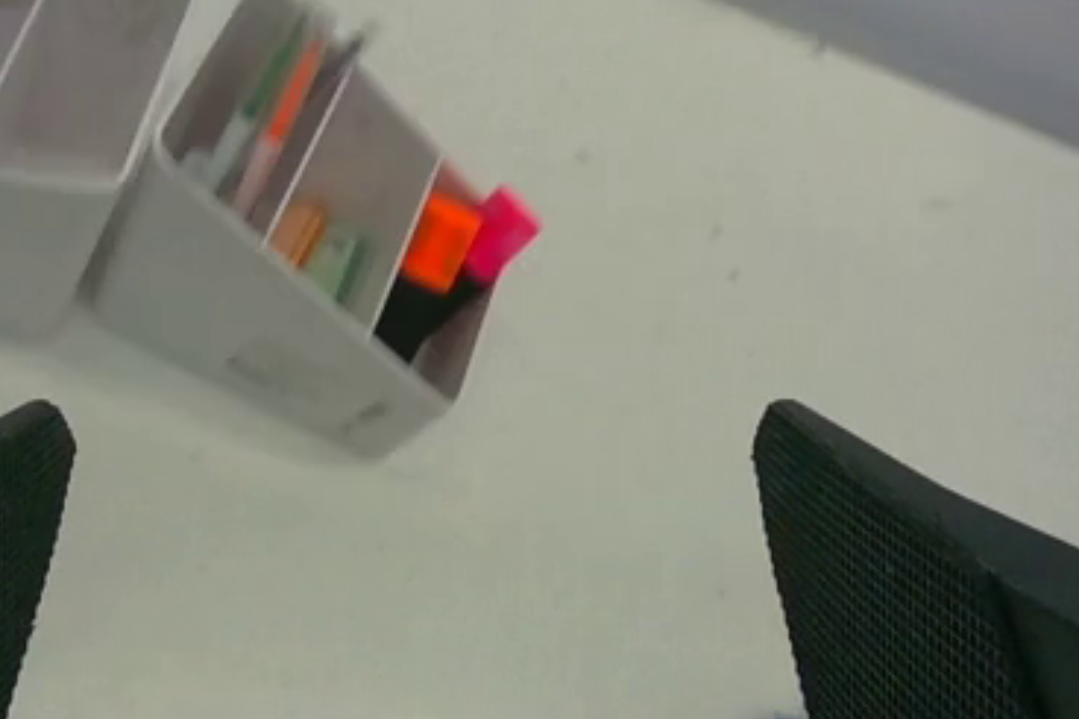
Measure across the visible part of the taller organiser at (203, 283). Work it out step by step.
Physical size: about 13.5 cm
Opposite edges: (240, 391), (392, 96)
Size in the image = sqrt((392 - 240)^2 + (391 - 96)^2) = 332 px
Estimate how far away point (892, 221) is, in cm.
72.6
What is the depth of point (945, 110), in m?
0.81
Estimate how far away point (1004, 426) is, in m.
0.69
